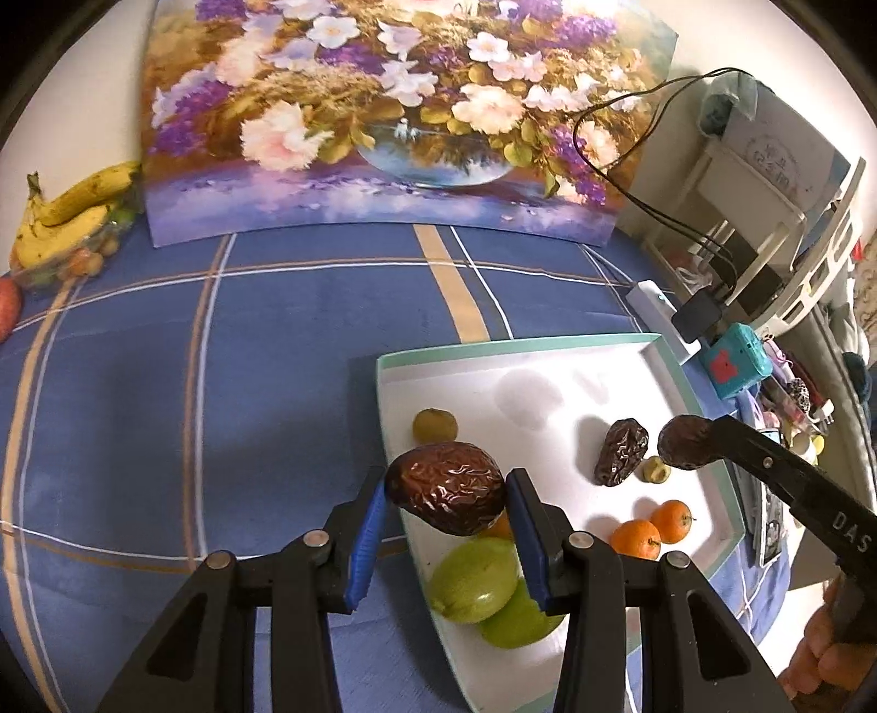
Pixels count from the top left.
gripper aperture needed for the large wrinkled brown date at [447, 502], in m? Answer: 0.040 m
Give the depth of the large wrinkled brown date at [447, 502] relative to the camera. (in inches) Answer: 4.0 in
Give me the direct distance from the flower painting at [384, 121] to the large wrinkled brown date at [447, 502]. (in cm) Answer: 32.1 cm
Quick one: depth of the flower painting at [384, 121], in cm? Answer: 24.0 cm
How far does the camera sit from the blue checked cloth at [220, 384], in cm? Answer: 19.0 cm
